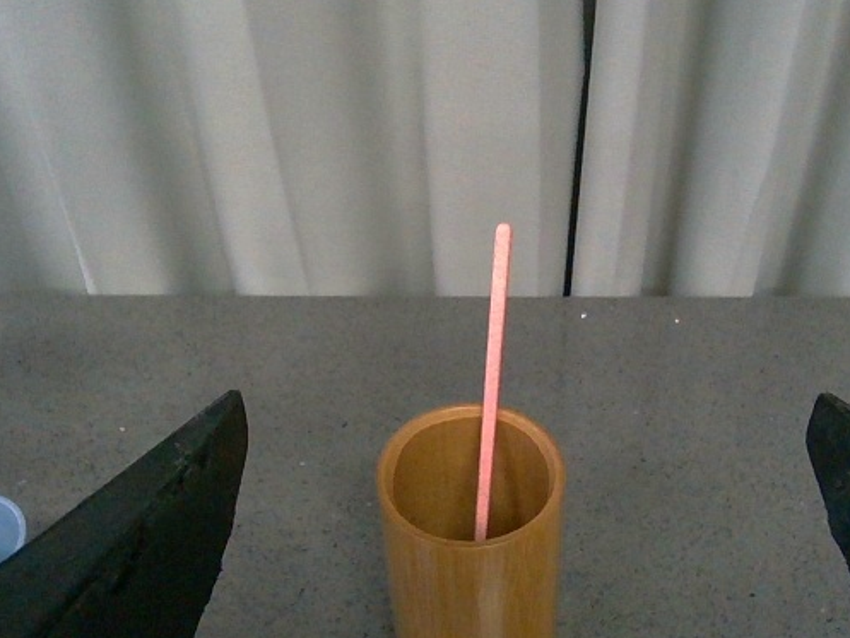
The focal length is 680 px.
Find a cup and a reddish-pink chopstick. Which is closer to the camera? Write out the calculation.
Cup: pixel (479, 601), depth: about 27.0 cm
Reddish-pink chopstick: pixel (501, 248), depth: about 30.8 cm
Compare the depths: 27.0 < 30.8
Answer: cup
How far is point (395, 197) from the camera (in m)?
0.639
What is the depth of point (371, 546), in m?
0.409
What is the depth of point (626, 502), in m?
0.437
